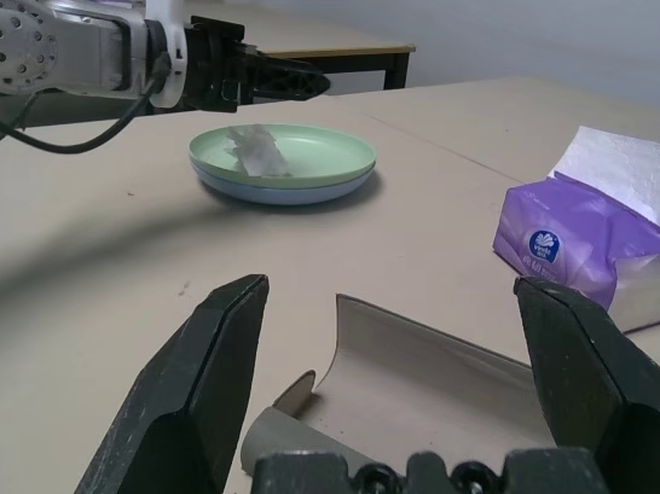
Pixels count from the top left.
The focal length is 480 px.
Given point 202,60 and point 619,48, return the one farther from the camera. Point 619,48
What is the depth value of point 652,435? About 74 millimetres
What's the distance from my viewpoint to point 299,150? About 558 millimetres
